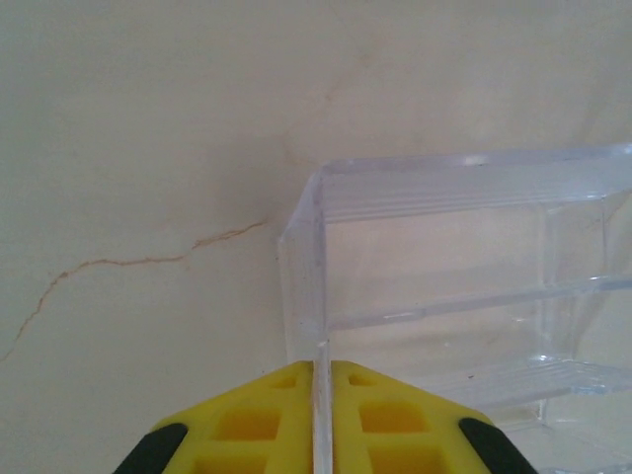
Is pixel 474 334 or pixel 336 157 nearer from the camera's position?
pixel 336 157

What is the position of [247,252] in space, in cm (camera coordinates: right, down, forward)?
(-2.4, 0.6, 13.5)

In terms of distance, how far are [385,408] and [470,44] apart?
12.4 centimetres

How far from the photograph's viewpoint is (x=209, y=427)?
63 millimetres

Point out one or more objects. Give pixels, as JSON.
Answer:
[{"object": "clear acrylic tiered stand", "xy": [434, 276]}]

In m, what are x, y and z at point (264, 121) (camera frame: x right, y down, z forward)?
(-0.017, -0.038, 0.128)

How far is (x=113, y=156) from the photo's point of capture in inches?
4.85

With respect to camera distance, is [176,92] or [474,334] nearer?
[176,92]

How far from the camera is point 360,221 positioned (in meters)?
0.139

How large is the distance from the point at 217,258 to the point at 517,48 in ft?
0.425

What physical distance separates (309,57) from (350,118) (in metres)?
0.023

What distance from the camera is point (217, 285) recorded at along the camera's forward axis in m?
0.136

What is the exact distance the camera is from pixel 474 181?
144 mm

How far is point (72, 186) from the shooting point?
12.3 centimetres

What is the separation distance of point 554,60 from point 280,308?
5.29 inches

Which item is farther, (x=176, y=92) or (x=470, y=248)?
(x=470, y=248)

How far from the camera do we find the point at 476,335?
0.155m

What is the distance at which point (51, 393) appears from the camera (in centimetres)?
13.3
